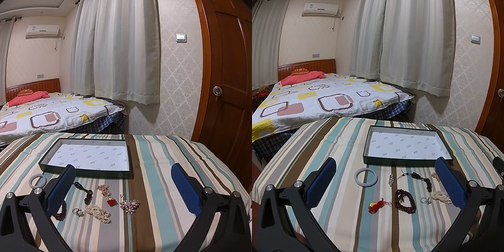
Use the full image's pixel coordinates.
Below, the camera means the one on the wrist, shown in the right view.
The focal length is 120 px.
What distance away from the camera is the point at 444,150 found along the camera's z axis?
44.3 centimetres

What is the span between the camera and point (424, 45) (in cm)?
87.5

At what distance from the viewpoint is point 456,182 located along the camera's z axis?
0.07 meters

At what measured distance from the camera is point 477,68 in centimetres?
63.6

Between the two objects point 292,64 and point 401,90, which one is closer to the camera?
point 401,90

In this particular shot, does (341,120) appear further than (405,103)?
No

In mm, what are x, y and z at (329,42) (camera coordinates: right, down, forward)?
(-1174, -1944, 2129)

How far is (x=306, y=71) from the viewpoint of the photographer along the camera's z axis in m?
1.80

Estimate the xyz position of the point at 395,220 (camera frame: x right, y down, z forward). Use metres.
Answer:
(0.038, 0.226, 0.218)

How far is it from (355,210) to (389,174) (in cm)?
15.7

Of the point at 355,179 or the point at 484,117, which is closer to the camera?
the point at 355,179

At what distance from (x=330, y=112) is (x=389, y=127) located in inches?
15.77

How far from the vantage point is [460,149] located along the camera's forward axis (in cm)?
45.8

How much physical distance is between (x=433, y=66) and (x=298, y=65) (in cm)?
251.1

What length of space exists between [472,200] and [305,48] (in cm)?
297.7

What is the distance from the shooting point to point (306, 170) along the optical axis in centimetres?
32.6

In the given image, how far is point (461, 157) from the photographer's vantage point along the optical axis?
0.41 m
